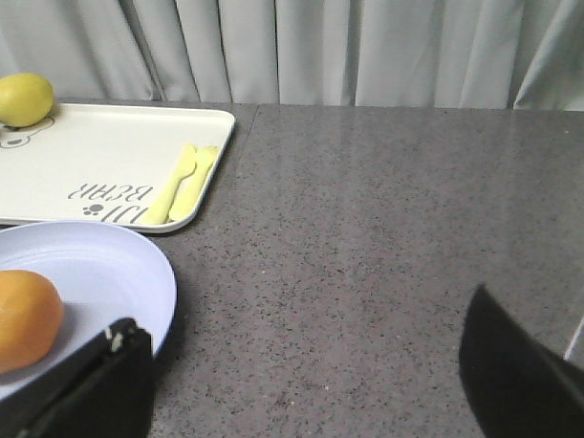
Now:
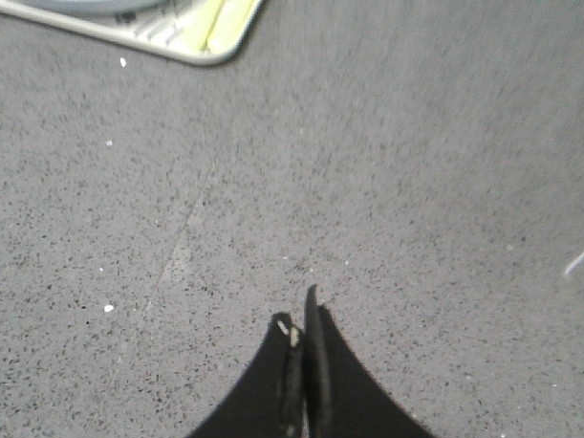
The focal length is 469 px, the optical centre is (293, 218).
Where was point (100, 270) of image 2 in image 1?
out of view
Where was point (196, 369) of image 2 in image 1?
out of view
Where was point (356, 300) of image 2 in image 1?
[343, 424]
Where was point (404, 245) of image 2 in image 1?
[380, 358]
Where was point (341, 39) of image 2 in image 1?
[287, 191]
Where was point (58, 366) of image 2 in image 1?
out of view
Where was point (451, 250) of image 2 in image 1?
[426, 354]
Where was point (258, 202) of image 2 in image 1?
[231, 345]
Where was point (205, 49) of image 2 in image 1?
[168, 220]
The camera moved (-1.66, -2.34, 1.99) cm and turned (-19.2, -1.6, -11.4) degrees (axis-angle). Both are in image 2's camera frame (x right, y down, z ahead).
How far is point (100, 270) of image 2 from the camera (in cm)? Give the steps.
Same point in image 1: out of view, so can't triangulate
Estimated depth ≈ 29.8 cm
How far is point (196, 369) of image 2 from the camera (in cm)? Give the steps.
Same point in image 1: out of view, so can't triangulate
Estimated depth ≈ 26.9 cm
